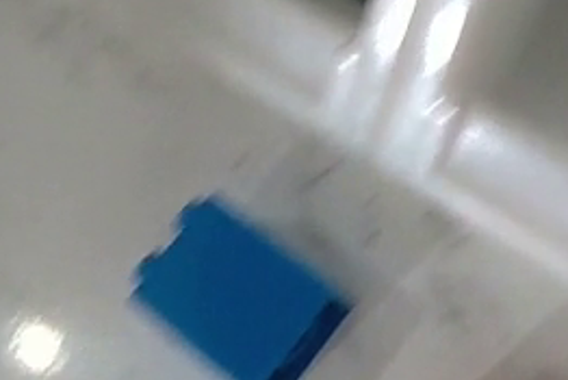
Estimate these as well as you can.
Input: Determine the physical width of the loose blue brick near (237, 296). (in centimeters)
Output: About 3.0 centimeters, judging by the image.
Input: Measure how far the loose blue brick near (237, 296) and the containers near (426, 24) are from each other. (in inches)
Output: Straight line: 2.9 inches.
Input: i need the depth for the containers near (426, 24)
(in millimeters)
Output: It's 172 millimeters away.
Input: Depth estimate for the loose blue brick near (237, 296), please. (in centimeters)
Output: Depth: 19.6 centimeters.
